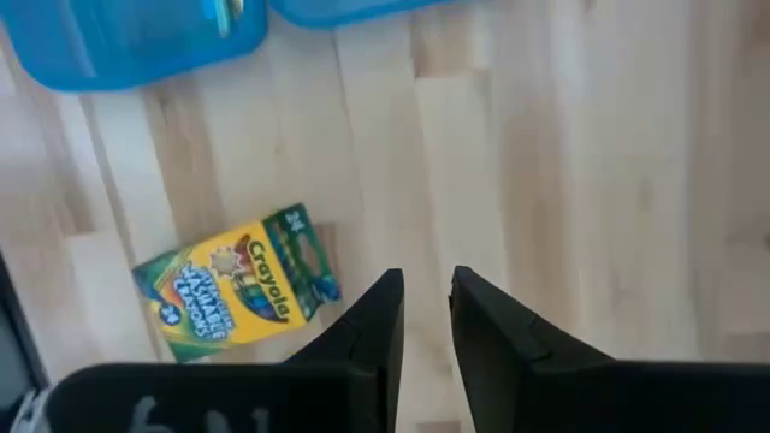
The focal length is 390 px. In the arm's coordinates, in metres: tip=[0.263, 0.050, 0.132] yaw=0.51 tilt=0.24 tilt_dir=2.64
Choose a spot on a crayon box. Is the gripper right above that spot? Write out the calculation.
Crayon box: pixel (235, 295)
Going straight down, the gripper lands at: (434, 211)
Error right in the picture ≈ -0.123 m
Error up in the picture ≈ -0.052 m
Picture right, in the arm's axes = (cos(yaw), sin(yaw)) = (cos(0.51), sin(0.51)) = (0.873, 0.488)
Picture up, in the arm's axes = (-sin(yaw), cos(yaw)) = (-0.488, 0.873)
Move = error right · picture right + error up · picture up = -0.123 · (0.873, 0.488) + (-0.052) · (-0.488, 0.873) = (-0.082, -0.105) m
Target = tip + move = (0.263, 0.050) + (-0.082, -0.105) = (0.181, -0.055) m
Length of the move = √((-0.082)² + (-0.105)²) = 0.133 m
Lined up (within 0.02 m)? 0.133 ≥ 0.02, so no
